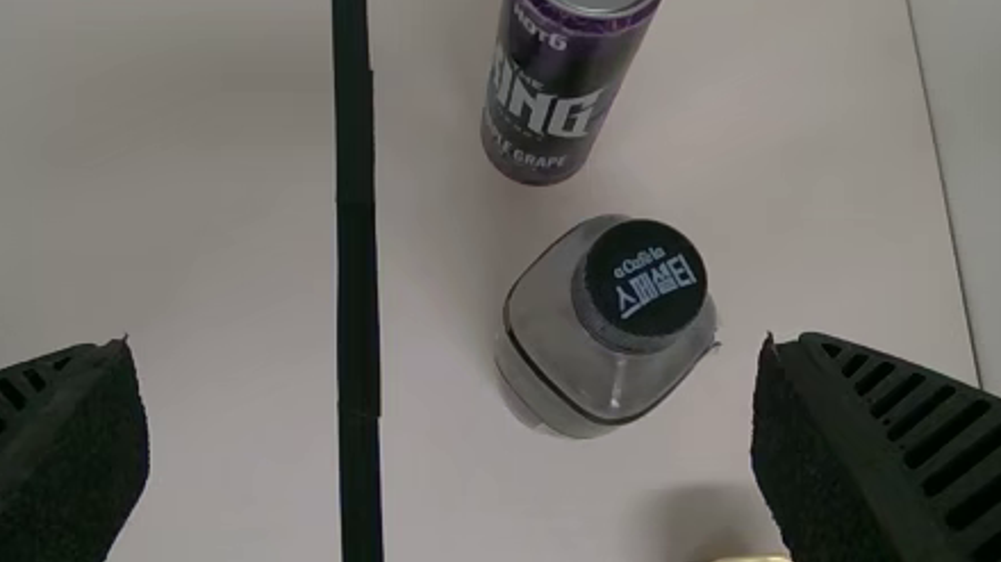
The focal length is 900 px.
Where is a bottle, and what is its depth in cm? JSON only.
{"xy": [610, 312], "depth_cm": 26.9}
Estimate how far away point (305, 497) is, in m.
0.403
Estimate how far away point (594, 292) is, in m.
0.270
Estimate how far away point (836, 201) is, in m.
0.469
